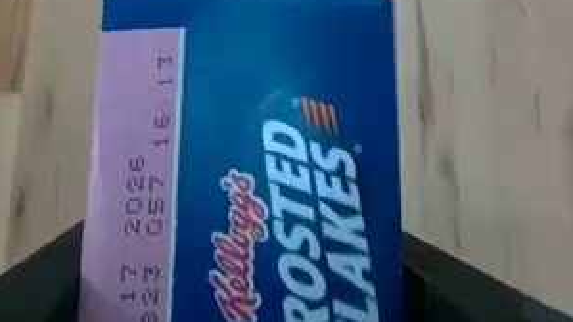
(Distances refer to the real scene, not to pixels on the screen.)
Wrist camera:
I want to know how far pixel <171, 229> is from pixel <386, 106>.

3.3 centimetres

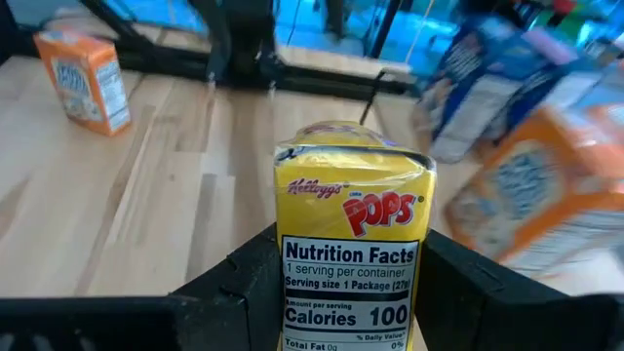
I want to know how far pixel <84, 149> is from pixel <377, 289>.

47.3 centimetres

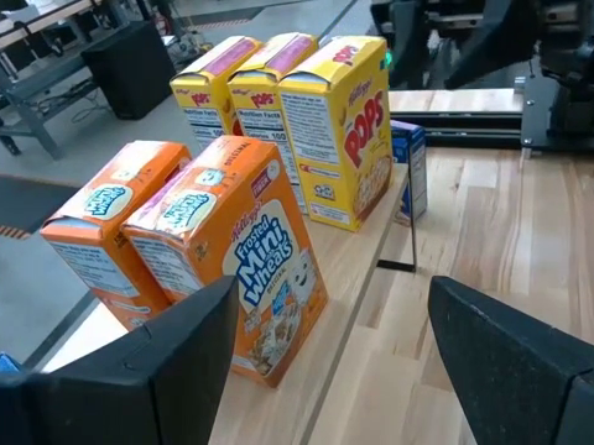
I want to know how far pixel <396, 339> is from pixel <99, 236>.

31.0 centimetres

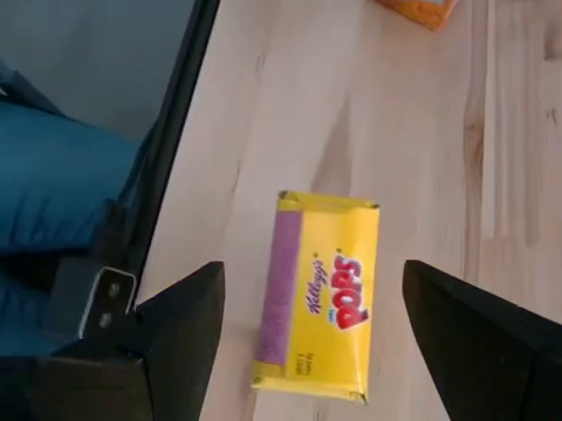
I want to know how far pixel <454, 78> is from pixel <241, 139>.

17.6 centimetres

